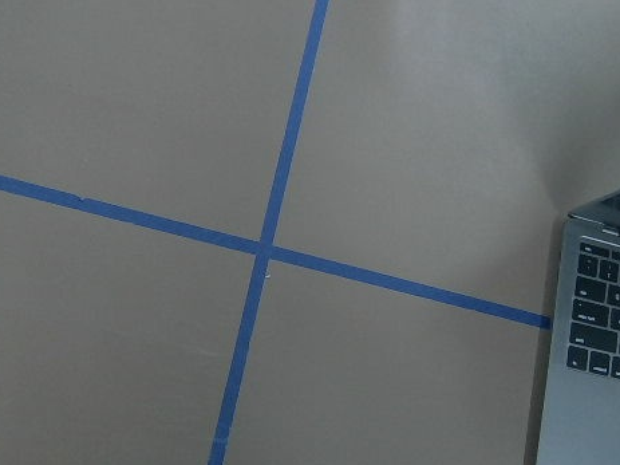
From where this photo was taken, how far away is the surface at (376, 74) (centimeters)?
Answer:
50.7 cm
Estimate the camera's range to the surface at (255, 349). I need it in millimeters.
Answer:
442 mm
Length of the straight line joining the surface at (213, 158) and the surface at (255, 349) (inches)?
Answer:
5.7 in
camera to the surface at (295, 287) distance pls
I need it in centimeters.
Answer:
45.7 cm
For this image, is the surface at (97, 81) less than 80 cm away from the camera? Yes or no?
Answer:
yes
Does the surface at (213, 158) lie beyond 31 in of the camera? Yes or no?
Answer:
no
